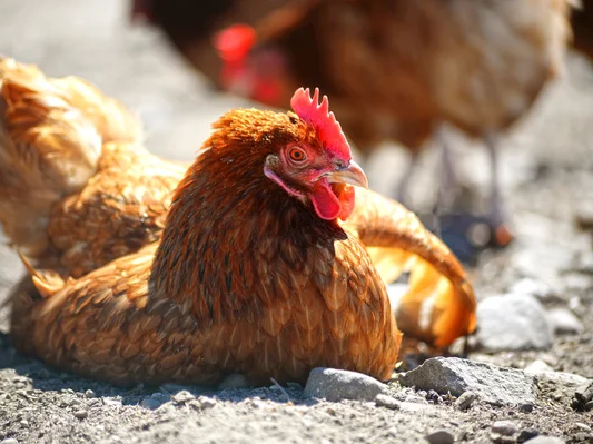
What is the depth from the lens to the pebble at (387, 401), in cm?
261.1
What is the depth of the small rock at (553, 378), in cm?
315.2
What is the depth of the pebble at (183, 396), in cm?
260.5
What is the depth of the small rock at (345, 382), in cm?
263.3
